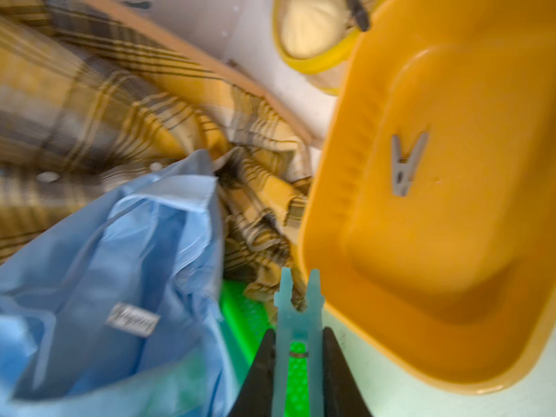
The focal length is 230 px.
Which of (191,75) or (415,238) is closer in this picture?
(415,238)

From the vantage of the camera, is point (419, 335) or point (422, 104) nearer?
point (419, 335)

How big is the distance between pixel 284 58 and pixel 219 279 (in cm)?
23.5

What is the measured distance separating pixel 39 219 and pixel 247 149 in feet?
0.811

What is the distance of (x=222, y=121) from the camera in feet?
1.240

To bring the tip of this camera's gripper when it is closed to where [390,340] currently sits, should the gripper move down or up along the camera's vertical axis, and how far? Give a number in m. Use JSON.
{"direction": "down", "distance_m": 0.034}

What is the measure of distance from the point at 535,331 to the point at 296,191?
0.686 ft

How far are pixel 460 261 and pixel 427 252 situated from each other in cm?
2.4

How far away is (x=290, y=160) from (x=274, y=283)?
14.6 centimetres

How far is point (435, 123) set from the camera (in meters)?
0.194

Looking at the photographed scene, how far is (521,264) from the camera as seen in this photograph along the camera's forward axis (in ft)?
0.477

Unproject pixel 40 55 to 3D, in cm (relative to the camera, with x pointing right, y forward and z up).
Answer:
(-23.0, 24.5, 14.0)

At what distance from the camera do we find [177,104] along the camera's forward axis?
12.82 inches

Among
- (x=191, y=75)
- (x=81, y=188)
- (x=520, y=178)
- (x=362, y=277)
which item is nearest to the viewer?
(x=520, y=178)

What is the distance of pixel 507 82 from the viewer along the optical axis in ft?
0.527

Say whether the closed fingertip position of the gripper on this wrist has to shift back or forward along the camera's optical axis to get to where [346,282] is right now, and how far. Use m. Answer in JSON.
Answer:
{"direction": "forward", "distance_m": 0.122}

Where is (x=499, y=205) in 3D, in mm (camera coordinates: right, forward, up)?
(163, 159, 2)

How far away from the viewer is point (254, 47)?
1.353 ft

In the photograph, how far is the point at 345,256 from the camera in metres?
0.243

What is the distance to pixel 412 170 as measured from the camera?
0.202m

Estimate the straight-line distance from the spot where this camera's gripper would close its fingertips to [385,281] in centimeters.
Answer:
15.3

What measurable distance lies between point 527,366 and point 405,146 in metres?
0.166

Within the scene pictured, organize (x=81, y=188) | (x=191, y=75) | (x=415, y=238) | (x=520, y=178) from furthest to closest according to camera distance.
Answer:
(x=191, y=75) → (x=81, y=188) → (x=415, y=238) → (x=520, y=178)

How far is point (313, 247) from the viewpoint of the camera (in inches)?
8.70

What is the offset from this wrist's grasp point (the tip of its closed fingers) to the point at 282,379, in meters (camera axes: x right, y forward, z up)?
(-0.006, -0.025, 0.002)

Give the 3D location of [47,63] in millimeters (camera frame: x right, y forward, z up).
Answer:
(-228, 249, 134)

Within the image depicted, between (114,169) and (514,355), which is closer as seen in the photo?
(514,355)
